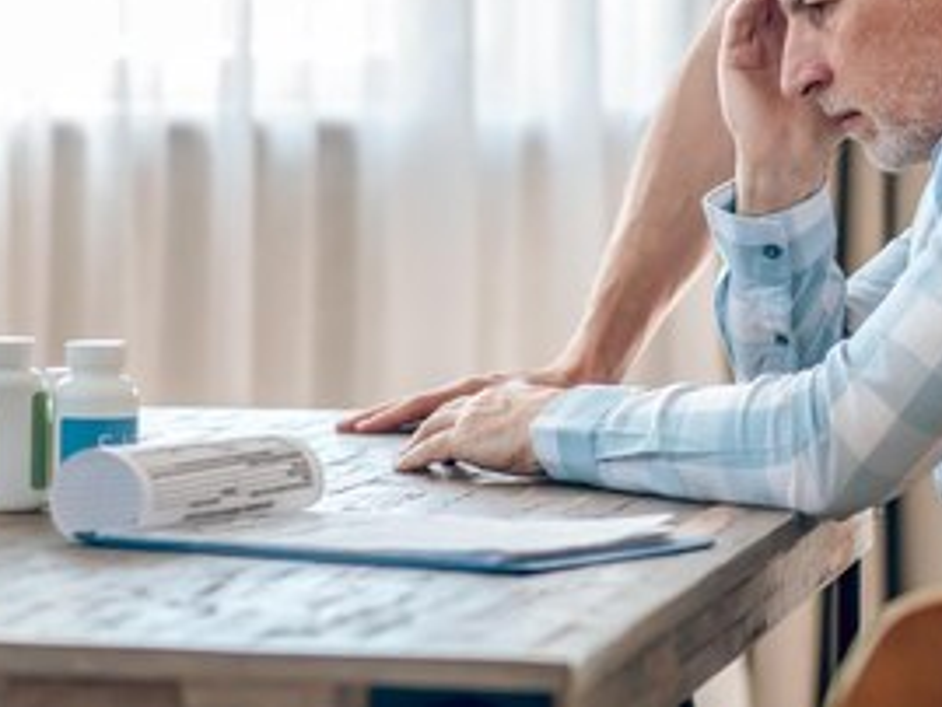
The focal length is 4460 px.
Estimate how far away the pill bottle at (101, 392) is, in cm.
272.9
